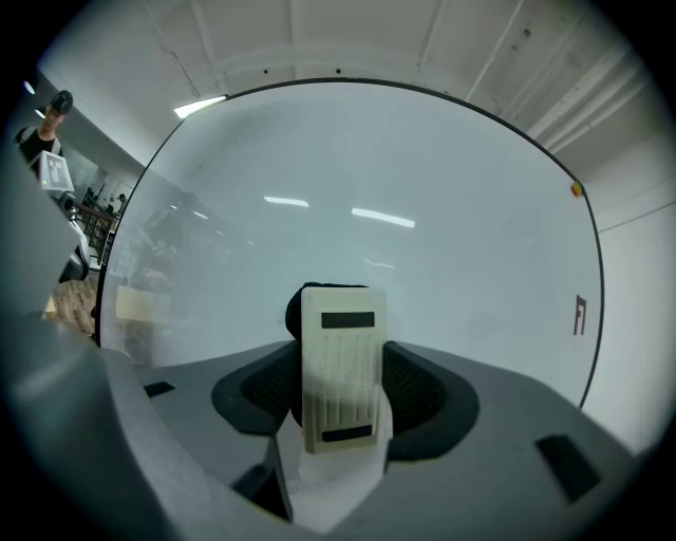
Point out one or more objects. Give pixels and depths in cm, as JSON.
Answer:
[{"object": "eraser", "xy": [341, 369], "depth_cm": 8.5}]

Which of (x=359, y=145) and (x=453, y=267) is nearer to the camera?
(x=453, y=267)

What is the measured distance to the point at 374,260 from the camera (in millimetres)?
132

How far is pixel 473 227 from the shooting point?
0.132 m

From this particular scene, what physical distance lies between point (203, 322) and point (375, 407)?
0.178 meters

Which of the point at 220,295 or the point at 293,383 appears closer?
the point at 293,383

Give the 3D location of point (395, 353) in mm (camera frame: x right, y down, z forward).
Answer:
(29, 46, 75)

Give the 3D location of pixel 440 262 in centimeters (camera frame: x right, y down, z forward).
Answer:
(9.0, -0.3, 12.9)

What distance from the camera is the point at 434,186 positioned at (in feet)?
0.462

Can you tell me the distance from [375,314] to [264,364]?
0.066 metres

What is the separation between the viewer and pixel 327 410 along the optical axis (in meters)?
0.077

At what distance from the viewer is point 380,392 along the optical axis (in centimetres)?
8.3

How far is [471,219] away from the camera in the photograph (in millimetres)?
134

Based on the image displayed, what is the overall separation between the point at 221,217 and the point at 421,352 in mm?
221

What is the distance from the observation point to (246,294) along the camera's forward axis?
13.6 centimetres

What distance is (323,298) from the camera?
94 mm

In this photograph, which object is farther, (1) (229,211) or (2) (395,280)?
(1) (229,211)

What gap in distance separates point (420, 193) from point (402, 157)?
0.166 feet
